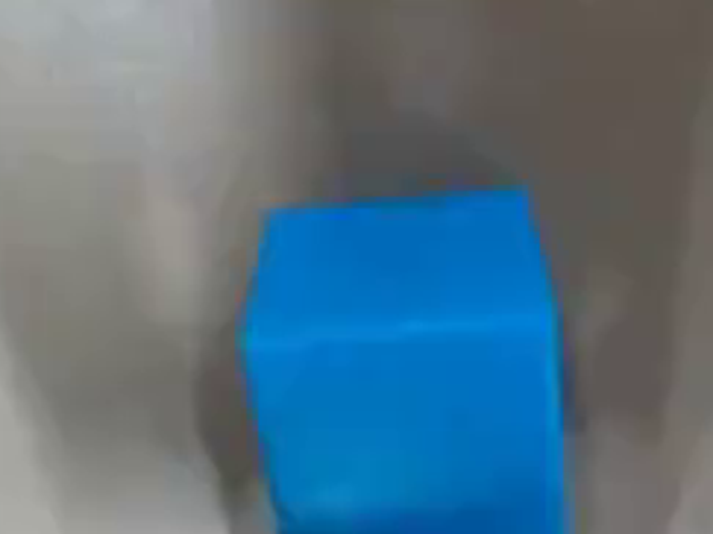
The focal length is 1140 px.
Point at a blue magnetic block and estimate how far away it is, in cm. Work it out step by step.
Pixel: (397, 338)
Opposite edges: (251, 398), (558, 369)
Span in pixels = sqrt((558 - 251)**2 + (398 - 369)**2) = 308 px
True span ~ 3.3 cm
Distance from the camera = focal length * true span / span in pixels = 1140 * 3.3 / 308 = 12.2 cm
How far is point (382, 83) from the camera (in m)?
0.15
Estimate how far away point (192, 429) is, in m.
0.17
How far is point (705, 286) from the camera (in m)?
0.16
